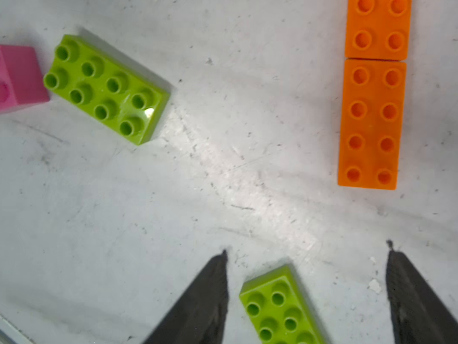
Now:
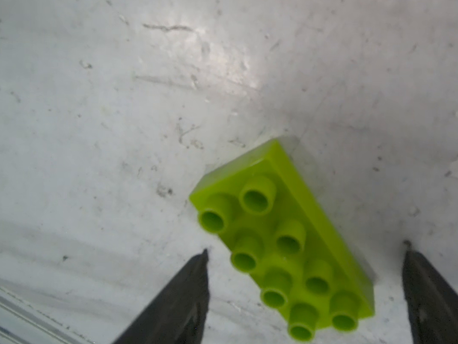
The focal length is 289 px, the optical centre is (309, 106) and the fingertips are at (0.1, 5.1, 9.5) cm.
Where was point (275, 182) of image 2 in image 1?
[286, 289]
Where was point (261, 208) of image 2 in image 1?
[279, 303]
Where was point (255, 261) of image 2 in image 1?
[271, 334]
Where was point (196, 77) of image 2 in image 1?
[252, 231]
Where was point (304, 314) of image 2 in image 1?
out of view
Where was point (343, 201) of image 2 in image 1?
[318, 300]
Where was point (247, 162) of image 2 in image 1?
[272, 278]
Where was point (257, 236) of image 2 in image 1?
[275, 320]
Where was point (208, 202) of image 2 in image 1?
[250, 298]
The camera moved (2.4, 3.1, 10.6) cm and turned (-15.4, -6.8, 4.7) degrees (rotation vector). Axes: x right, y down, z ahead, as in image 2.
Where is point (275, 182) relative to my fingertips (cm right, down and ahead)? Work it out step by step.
In image 1: (286, 289)
Lens distortion: small
Without the rotation = (286, 289) rotated by (15.4, 6.8, -4.7) degrees = (332, 194)
Shift in x = 332 - 275 = 57 px
Pixels from centre = 332 - 309 = 23 px
Depth = (focal length × move right - pixels from centre × move ahead) / shift = (289 × 2.4 - 23 × 10.6) / 57 = (693.6 - 243.8) / 57 = 449.8 / 57 = 7.9 cm
Right of the camera ≈ -0.9 cm
Down from the camera ≈ 1.9 cm
From the fingertips = (right, down, depth) - fingertips = (-0.9, 1.9, 7.9) - (0.1, 5.1, 9.5) = (-1.0, -3.2, -1.6) cm
Would the fingertips close on that exact spot? no
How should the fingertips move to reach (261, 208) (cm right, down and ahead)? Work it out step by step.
In image 1: (279, 303)
Lens distortion: small
Without the rotation = (279, 303) rotated by (15.4, 6.8, -4.7) degrees = (326, 205)
Shift in x = 326 - 261 = 65 px
Pixels from centre = 326 - 309 = 17 px
Depth = (focal length × move right - pixels from centre × move ahead) / shift = (289 × 2.4 - 17 × 10.6) / 65 = (693.6 - 180.2) / 65 = 513.4 / 65 = 7.9 cm
Right of the camera ≈ -1.3 cm
Down from the camera ≈ 2.6 cm
From the fingertips = (right, down, depth) - fingertips = (-1.3, 2.6, 7.9) - (0.1, 5.1, 9.5) = (-1.4, -2.5, -1.6) cm
Would the fingertips close on that exact spot? no
